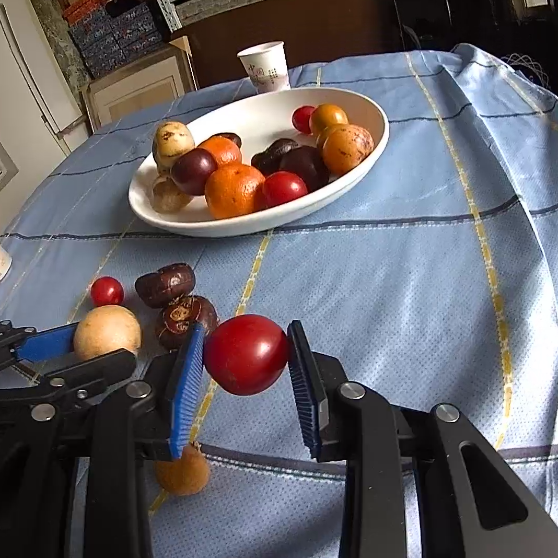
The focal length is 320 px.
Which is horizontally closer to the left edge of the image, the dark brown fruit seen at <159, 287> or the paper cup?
the dark brown fruit
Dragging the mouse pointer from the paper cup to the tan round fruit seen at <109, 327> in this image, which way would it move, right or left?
left
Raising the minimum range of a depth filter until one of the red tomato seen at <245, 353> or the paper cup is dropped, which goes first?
the red tomato
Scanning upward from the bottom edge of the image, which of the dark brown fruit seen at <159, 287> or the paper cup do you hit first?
the dark brown fruit
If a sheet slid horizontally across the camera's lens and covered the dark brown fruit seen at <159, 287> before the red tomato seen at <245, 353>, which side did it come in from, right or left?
left
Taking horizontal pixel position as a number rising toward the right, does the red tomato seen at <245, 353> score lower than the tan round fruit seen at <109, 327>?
no
